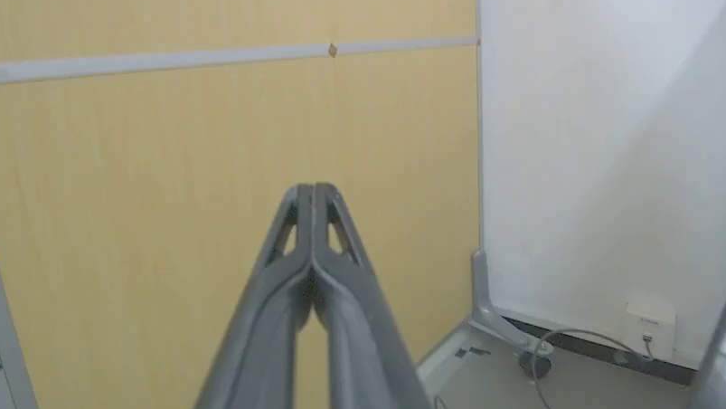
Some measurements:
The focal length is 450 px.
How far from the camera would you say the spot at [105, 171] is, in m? 0.473 m
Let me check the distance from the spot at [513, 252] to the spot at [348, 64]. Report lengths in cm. 69.6 cm
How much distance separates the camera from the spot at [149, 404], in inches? 22.0 in
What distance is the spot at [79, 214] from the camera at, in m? 0.460 m
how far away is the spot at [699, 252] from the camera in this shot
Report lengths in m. 0.933 m
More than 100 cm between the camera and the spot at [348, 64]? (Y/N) N
